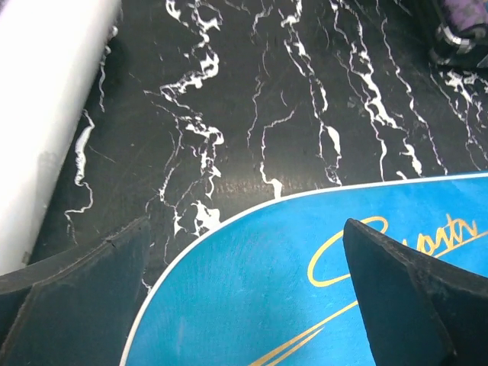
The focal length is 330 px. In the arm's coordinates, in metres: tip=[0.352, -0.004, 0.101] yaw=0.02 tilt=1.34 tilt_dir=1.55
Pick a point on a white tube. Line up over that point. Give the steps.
White tube: at (8, 117)
Where the gripper would land: (231, 257)
Gap right in the picture ≈ -0.129 m
Gap up in the picture ≈ 0.063 m
Picture right, in the arm's axes = (cos(yaw), sin(yaw)) = (cos(0.02), sin(0.02)) = (1.000, 0.020)
Picture up, in the arm's axes = (-sin(yaw), cos(yaw)) = (-0.020, 1.000)
Move = gap right × picture right + gap up × picture up = -0.129 × (1.000, 0.020) + 0.063 × (-0.020, 1.000) = (-0.130, 0.060) m
New position = tip + move = (0.352, -0.004) + (-0.130, 0.060) = (0.222, 0.056) m
Length of the move = √((-0.130)² + 0.060²) = 0.143 m
Lined up already (within 0.02 m)? 0.143 ≥ 0.02, so no
